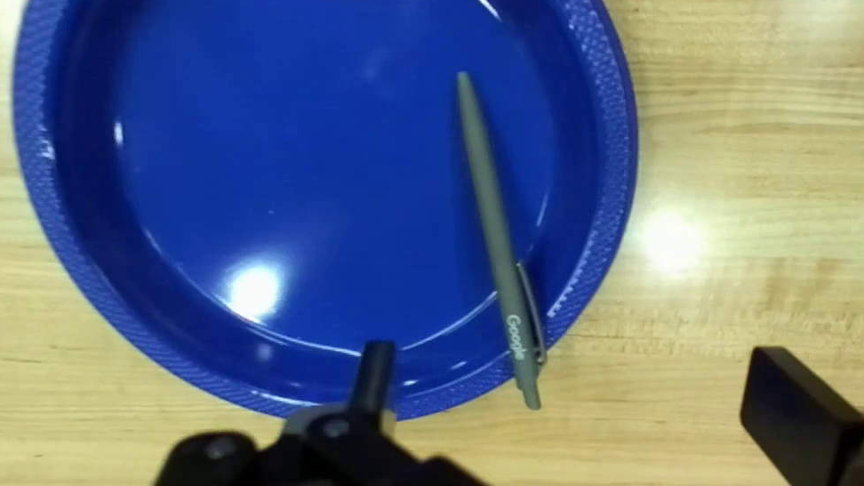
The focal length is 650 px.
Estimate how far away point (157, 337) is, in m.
0.265
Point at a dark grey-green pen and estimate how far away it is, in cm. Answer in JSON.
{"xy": [492, 221], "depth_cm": 25.8}
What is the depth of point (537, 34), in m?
0.230
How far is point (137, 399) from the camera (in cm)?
31.1
